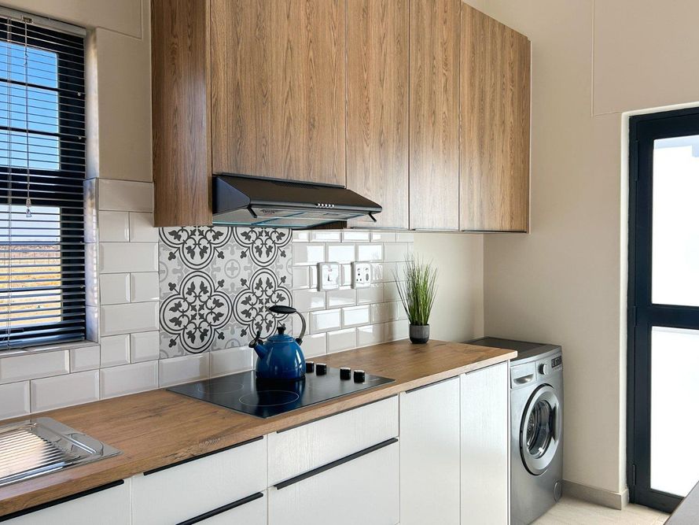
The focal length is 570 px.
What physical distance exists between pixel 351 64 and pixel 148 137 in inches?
34.0

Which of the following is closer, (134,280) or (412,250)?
(134,280)

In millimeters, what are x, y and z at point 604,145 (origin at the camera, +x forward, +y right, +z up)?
(3226, 1449, 666)

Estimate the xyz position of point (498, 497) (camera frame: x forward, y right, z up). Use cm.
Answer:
(277, 72, -114)

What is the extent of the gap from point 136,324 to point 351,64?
132 centimetres

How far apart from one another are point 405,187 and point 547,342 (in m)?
1.53

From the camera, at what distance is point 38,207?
1.95 metres

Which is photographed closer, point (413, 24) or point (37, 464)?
point (37, 464)

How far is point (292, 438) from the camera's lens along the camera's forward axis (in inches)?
70.5

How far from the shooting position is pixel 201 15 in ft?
6.11

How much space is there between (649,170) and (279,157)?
222 centimetres

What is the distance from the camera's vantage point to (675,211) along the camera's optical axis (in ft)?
10.2

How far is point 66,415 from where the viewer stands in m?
1.82

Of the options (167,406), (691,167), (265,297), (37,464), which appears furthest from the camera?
(691,167)

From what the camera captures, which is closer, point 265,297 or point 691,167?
point 265,297

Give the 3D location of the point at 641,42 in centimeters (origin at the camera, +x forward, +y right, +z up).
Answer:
(307, 159, 119)

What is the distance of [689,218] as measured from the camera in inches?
120

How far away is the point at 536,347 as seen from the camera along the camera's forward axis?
3307 millimetres

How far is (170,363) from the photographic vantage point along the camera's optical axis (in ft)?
7.16

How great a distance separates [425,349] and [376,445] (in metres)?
0.89

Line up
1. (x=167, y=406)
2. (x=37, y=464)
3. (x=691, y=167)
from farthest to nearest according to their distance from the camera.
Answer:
1. (x=691, y=167)
2. (x=167, y=406)
3. (x=37, y=464)

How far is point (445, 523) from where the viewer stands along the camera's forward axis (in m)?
2.45

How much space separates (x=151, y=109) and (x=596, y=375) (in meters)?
2.74
